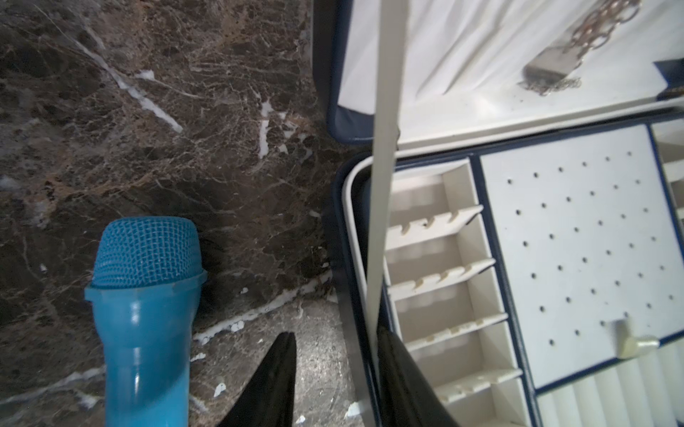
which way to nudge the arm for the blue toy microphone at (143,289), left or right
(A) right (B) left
(B)
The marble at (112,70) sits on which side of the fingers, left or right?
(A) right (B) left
(B)
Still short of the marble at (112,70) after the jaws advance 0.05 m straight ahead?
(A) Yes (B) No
(A)
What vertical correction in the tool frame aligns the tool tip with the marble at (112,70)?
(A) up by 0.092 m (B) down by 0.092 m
(A)
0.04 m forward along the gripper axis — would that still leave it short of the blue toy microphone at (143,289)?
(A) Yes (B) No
(B)
